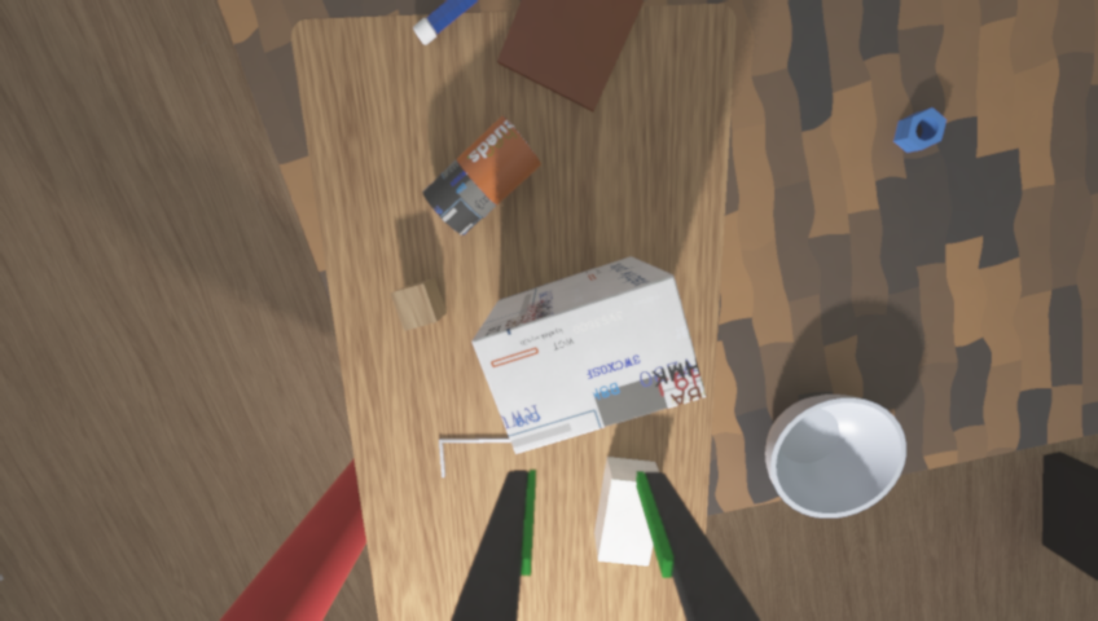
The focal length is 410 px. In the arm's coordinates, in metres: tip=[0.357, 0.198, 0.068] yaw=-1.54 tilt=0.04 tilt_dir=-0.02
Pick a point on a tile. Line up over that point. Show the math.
Tile: pixel (569, 44)
Where the gripper would land: (571, 376)
Offset right in the image ~ -0.001 m
Offset up in the image ~ 0.162 m
Image right, in the arm's axes = (cos(yaw), sin(yaw)) = (cos(-1.54), sin(-1.54)) = (0.031, -1.000)
Image up, in the arm's axes = (-sin(yaw), cos(yaw)) = (1.000, 0.031)
Move = offset right * image right + offset up * image up = -0.001 * (0.031, -1.000) + 0.162 * (1.000, 0.031) = (0.162, 0.006) m
New position = tip + move = (0.357, 0.198) + (0.162, 0.006) = (0.519, 0.204) m
Length of the move = sqrt(0.162**2 + 0.006**2) = 0.162 m
Already lined up (within 0.02 m)? 0.162 >= 0.02, so no
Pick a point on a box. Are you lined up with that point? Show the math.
Box: pixel (588, 352)
Where the gripper would land: (571, 376)
Offset right in the image ~ 0.006 m
Offset up in the image ~ 0.011 m
Image right, in the arm's axes = (cos(yaw), sin(yaw)) = (cos(-1.54), sin(-1.54)) = (0.031, -1.000)
Image up, in the arm's axes = (-sin(yaw), cos(yaw)) = (1.000, 0.031)
Move = offset right * image right + offset up * image up = 0.006 * (0.031, -1.000) + 0.011 * (1.000, 0.031) = (0.011, -0.006) m
New position = tip + move = (0.357, 0.198) + (0.011, -0.006) = (0.368, 0.192) m
Length of the move = sqrt(0.011**2 + (-0.006)**2) = 0.013 m
Lined up (within 0.02 m)? 0.013 < 0.02, so yes
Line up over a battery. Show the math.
Battery: pixel (482, 176)
Where the gripper would land: (571, 376)
Offset right in the image ~ -0.046 m
Offset up in the image ~ 0.088 m
Image right, in the arm's axes = (cos(yaw), sin(yaw)) = (cos(-1.54), sin(-1.54)) = (0.031, -1.000)
Image up, in the arm's axes = (-sin(yaw), cos(yaw)) = (1.000, 0.031)
Move = offset right * image right + offset up * image up = -0.046 * (0.031, -1.000) + 0.088 * (1.000, 0.031) = (0.087, 0.049) m
New position = tip + move = (0.357, 0.198) + (0.087, 0.049) = (0.444, 0.247) m
Length of the move = sqrt(0.087**2 + 0.049**2) = 0.100 m
Already lined up (within 0.02 m)? 0.100 >= 0.02, so no
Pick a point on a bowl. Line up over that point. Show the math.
Bowl: pixel (834, 454)
Where the gripper would land: (571, 376)
Offset right in the image ~ 0.187 m
Offset up in the image ~ -0.090 m
Image right, in the arm's axes = (cos(yaw), sin(yaw)) = (cos(-1.54), sin(-1.54)) = (0.031, -1.000)
Image up, in the arm's axes = (-sin(yaw), cos(yaw)) = (1.000, 0.031)
Move = offset right * image right + offset up * image up = 0.187 * (0.031, -1.000) + (-0.090) * (1.000, 0.031) = (-0.084, -0.190) m
New position = tip + move = (0.357, 0.198) + (-0.084, -0.190) = (0.273, 0.008) m
Length of the move = sqrt((-0.084)**2 + (-0.190)**2) = 0.208 m
Already lined up (within 0.02 m)? 0.208 >= 0.02, so no
